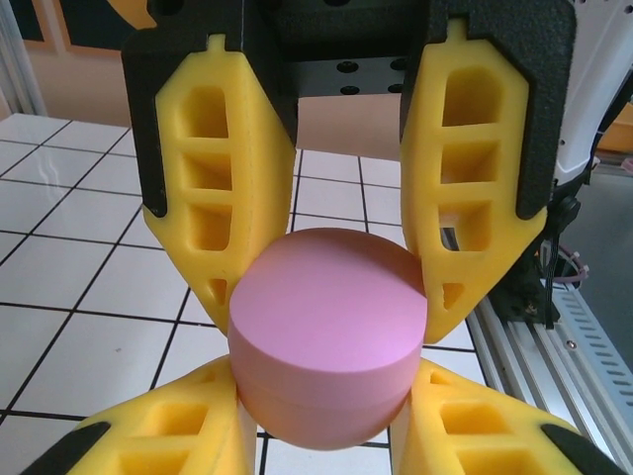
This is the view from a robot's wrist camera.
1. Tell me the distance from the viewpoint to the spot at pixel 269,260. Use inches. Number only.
3.4
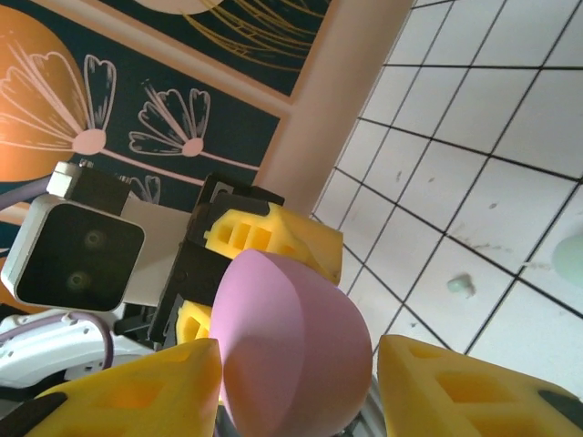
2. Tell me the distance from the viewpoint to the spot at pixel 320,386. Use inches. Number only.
3.1
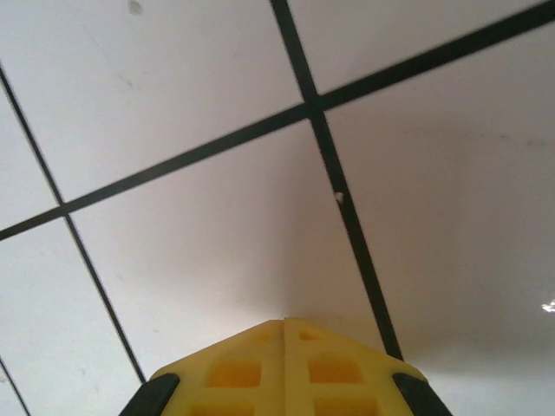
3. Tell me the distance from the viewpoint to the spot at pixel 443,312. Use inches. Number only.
3.2
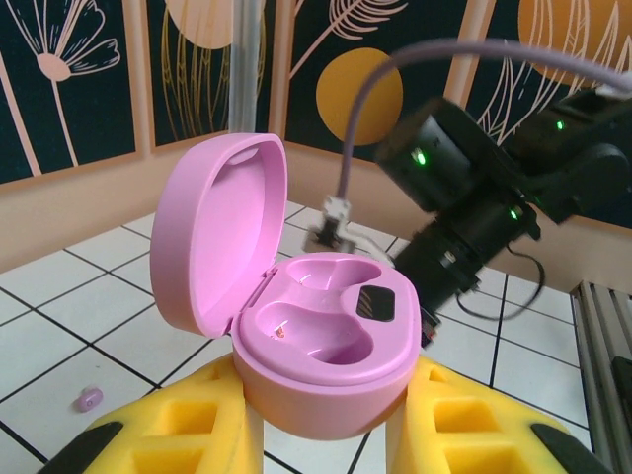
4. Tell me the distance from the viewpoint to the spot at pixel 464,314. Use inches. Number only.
21.9
